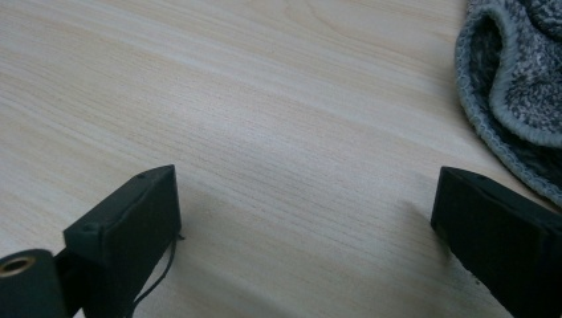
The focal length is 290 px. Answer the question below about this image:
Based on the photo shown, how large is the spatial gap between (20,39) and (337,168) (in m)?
0.17

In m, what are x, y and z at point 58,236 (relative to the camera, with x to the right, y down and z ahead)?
(-0.075, 0.026, 0.097)

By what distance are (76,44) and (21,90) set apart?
1.31 inches

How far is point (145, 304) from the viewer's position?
0.09m

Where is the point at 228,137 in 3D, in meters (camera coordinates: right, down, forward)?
(-0.021, -0.009, 0.116)

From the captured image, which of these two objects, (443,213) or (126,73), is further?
(126,73)

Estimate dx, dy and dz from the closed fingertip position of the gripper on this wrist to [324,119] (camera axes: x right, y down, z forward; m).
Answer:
(0.009, -0.023, 0.008)

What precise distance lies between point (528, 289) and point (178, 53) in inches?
5.88

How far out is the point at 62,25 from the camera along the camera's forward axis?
0.15 m

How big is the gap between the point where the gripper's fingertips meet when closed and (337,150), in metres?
0.02

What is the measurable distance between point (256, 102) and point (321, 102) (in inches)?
1.10

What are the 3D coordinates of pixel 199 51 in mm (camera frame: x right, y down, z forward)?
(-39, -52, 140)

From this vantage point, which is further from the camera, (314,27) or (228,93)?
(314,27)

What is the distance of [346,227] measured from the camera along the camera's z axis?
0.10 m

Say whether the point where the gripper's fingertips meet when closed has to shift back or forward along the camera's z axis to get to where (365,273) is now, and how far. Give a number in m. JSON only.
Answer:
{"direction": "back", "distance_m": 0.021}

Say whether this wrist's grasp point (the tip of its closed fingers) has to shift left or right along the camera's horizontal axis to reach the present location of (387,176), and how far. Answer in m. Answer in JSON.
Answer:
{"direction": "right", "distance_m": 0.031}

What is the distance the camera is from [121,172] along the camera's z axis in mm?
108

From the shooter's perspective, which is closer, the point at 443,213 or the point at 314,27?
the point at 443,213

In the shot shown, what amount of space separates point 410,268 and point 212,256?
64 millimetres

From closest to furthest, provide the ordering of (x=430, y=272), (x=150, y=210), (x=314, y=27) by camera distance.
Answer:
(x=150, y=210) < (x=430, y=272) < (x=314, y=27)

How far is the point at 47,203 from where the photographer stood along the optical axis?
10.2 centimetres

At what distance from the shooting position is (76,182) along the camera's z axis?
0.11m

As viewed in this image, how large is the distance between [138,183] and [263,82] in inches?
2.99

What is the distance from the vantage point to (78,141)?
0.12 meters

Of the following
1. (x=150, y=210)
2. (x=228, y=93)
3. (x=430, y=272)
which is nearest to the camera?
(x=150, y=210)

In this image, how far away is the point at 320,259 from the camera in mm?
94

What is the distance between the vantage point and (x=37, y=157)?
11.2 cm
